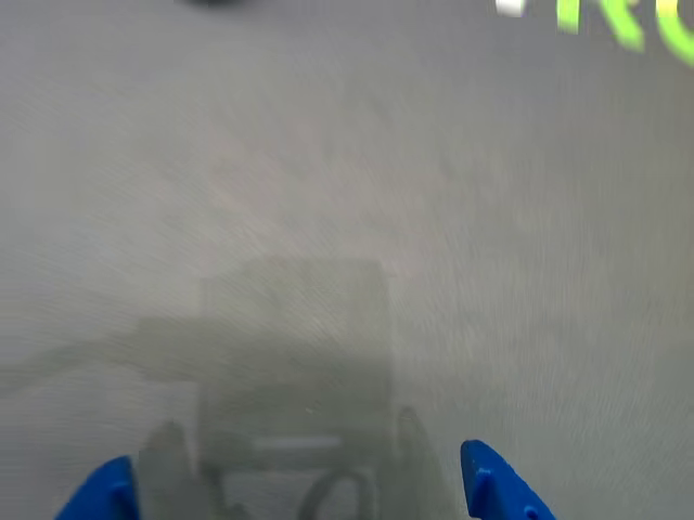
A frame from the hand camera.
Input: Quick one: the spot at pixel <367, 126> or the spot at pixel <55, 349>, which is farther out from the camera? Answer in JSON.
Output: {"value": "spot at pixel <367, 126>"}
Input: Where along the depth axis is the spot at pixel <236, 90>, counting from the camera? In inches, please. Answer in JSON.
Output: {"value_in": 5.2}
Input: Give the depth of the spot at pixel <202, 156> relative to the camera. In inches, please. Answer in JSON.
Output: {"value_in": 5.0}
Input: i need the depth for the spot at pixel <370, 117>
In inches, please. Answer in JSON.
Output: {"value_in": 5.5}
Input: Depth to the spot at pixel <196, 120>, please. In inches, please. Answer in JSON.
Output: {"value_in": 5.0}
Input: In this picture, how far from the camera is the spot at pixel <209, 87>? In inches, please. Answer in JSON.
Output: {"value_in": 5.1}
Input: Estimate the distance that separates the spot at pixel <209, 87> and the spot at pixel <370, 117>. In inches, please. Answer in JSON.
Output: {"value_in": 2.2}
